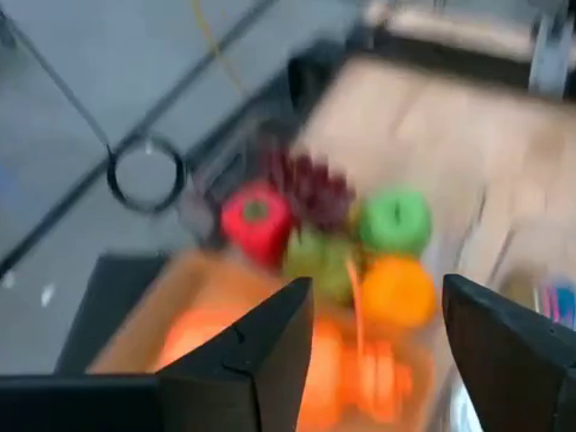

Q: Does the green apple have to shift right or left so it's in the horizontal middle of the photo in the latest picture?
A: Left
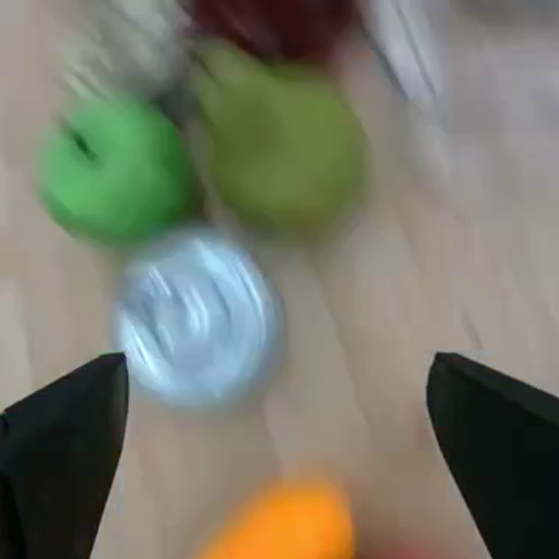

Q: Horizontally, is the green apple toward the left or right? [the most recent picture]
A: Left
